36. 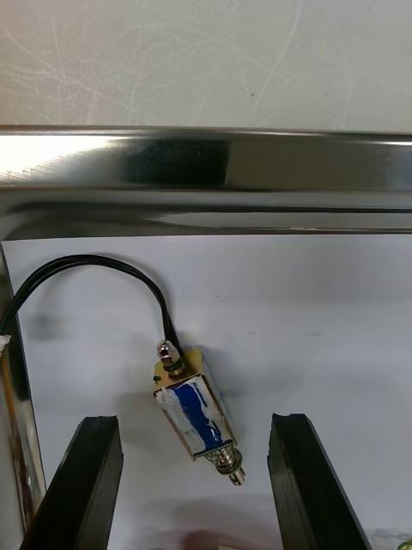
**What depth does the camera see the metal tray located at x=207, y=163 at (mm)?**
66 mm

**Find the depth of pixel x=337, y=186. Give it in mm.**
69 mm

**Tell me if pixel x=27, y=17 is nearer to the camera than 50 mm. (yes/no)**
No

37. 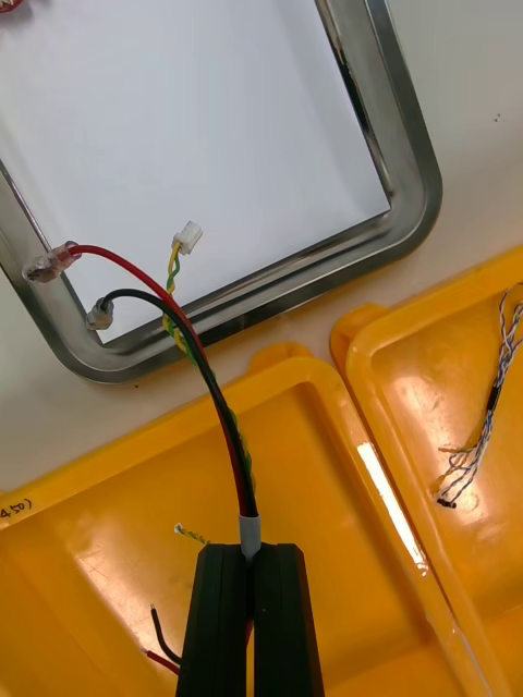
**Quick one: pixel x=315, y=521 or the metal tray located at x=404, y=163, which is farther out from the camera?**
Pixel x=315, y=521

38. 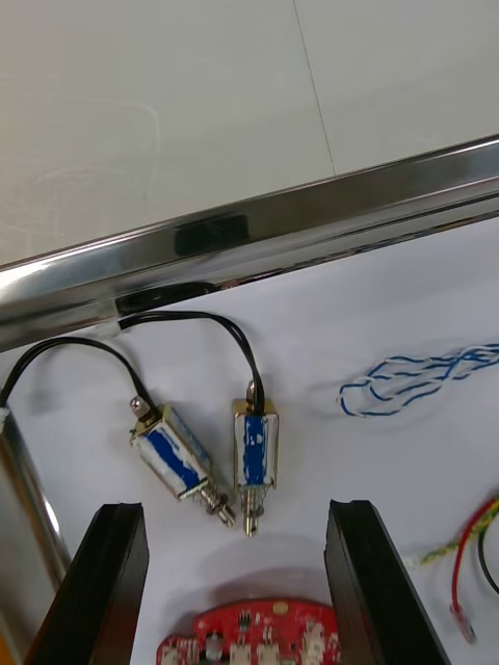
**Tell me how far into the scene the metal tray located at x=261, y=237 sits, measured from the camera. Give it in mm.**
116 mm

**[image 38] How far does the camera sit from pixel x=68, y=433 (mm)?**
152 mm

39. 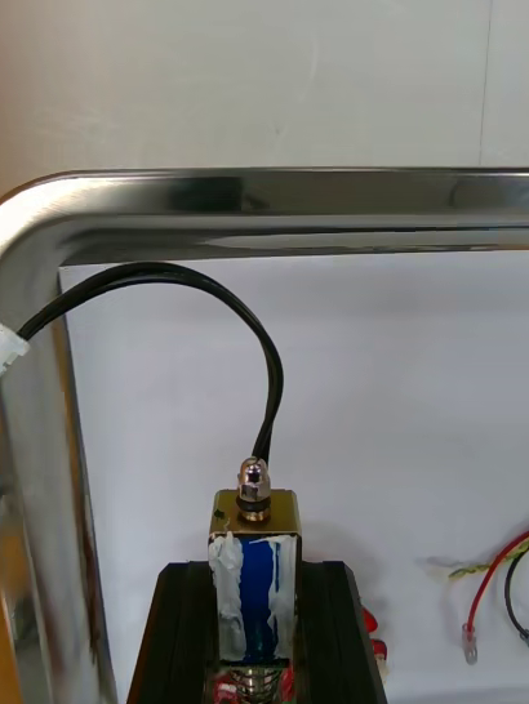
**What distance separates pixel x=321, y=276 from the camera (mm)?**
167 mm

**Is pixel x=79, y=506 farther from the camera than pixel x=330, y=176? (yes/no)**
Yes

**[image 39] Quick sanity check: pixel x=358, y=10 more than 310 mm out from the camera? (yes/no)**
No

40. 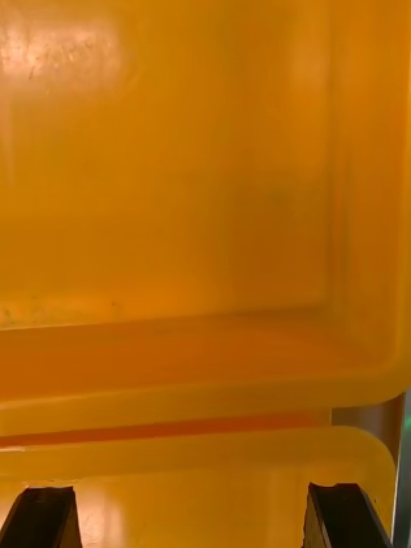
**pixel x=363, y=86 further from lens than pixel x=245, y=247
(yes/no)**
No

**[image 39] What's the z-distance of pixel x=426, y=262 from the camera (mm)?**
170 mm

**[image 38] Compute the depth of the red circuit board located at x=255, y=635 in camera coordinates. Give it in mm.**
157 mm

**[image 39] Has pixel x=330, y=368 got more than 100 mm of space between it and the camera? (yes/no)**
Yes

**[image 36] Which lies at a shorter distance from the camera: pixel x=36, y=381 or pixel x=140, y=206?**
Pixel x=140, y=206

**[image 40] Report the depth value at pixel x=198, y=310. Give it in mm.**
257 mm

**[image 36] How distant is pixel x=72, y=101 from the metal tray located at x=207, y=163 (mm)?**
49 mm

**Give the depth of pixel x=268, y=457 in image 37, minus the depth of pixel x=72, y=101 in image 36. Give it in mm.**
235 mm

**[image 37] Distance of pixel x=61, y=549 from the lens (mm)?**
333 mm

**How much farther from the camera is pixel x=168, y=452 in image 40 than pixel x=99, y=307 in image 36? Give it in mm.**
99 mm

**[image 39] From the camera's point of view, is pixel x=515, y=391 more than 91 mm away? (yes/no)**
Yes

